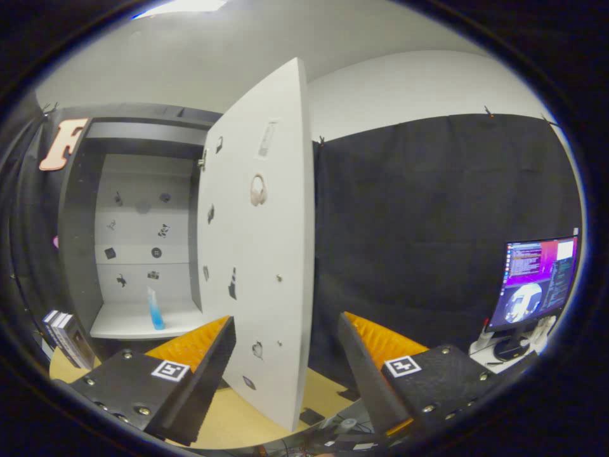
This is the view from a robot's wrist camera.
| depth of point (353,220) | 1199 mm |
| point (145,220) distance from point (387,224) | 1088 mm |
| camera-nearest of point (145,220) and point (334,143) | point (145,220) |
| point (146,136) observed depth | 375 mm |
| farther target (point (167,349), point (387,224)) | point (387,224) |
